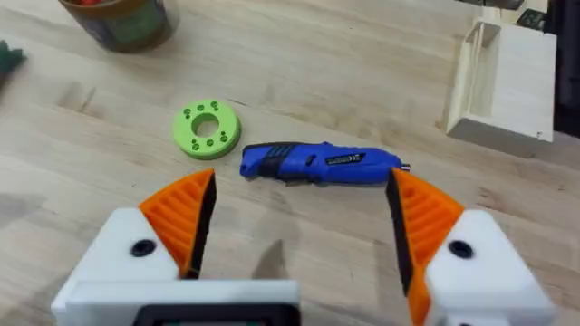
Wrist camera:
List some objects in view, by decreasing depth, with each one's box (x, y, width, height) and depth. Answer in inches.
dark green object: [517, 9, 29, 22]; 19.9 in
brown jar: [59, 0, 110, 53]; 18.4 in
green plastic ring: [173, 100, 68, 59]; 18.0 in
white wooden box: [443, 16, 113, 141]; 17.3 in
blue electric screwdriver: [240, 142, 169, 43]; 16.1 in

